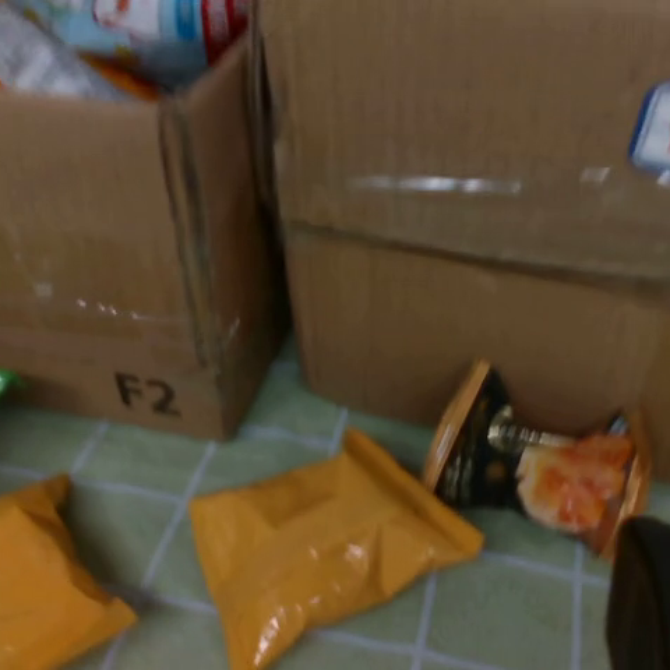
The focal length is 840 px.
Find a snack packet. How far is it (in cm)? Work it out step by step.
Pixel: (306, 547)
Edge pixels: (211, 592), (419, 483)
Span in the image = √((419 − 211)² + (592 − 483)²) = 235 px
Actual span ≈ 8.0 cm
Distance from the camera = focal length × actual span / span in the image = 840 × 8.0 / 235 = 28.6 cm
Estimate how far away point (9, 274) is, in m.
0.300
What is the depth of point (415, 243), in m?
0.276
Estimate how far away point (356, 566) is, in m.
0.281
